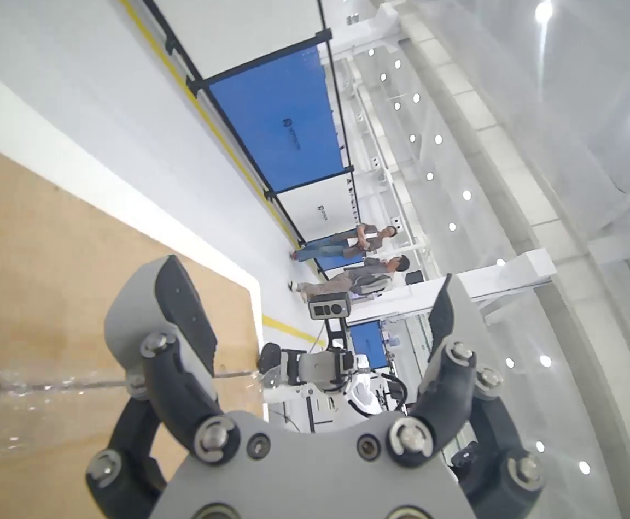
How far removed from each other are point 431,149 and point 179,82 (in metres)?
5.010

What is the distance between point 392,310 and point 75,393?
5.993 meters

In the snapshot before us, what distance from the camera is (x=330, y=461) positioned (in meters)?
0.055

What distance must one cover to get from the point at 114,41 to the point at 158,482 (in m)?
2.008

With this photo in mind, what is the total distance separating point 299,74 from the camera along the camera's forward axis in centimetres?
209.2

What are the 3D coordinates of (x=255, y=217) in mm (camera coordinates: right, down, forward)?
(-621, -438, 2731)

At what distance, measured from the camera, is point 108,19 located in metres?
1.264

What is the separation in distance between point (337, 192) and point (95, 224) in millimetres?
3352

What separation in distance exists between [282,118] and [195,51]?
83.4cm

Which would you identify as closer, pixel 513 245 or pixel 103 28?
pixel 103 28

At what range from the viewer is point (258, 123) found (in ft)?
7.907

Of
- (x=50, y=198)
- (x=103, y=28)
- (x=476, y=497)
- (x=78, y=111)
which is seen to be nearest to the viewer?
(x=476, y=497)

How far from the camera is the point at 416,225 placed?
602.0 centimetres

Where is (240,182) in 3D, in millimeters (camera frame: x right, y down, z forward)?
(-739, -771, 2589)

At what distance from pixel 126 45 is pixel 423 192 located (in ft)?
19.051

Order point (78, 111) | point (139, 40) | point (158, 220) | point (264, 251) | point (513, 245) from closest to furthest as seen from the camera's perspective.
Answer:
point (158, 220) < point (78, 111) < point (139, 40) < point (264, 251) < point (513, 245)

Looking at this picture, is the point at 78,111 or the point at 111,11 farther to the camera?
the point at 111,11

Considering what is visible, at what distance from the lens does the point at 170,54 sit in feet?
5.968

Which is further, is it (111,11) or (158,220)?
(111,11)

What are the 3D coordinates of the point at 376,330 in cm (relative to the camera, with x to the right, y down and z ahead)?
(146.2, 169.1, 616.9)

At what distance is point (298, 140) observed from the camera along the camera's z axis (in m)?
2.637

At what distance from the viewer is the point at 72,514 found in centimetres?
9.9

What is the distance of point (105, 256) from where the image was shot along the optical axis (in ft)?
0.554
